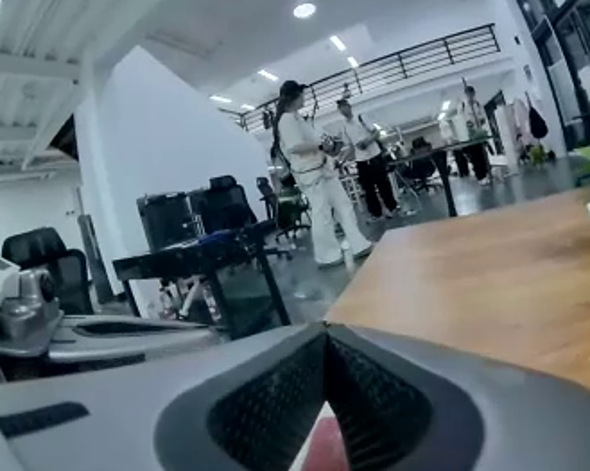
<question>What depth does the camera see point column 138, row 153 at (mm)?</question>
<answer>2675 mm</answer>
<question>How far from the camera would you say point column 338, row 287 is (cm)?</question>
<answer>199.7 cm</answer>
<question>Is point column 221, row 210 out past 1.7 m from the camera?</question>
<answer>yes</answer>
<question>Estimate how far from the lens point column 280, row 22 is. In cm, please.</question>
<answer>568.7 cm</answer>
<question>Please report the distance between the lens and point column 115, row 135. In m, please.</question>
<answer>2.391 m</answer>
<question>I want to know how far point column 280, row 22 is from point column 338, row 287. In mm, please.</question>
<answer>6905 mm</answer>
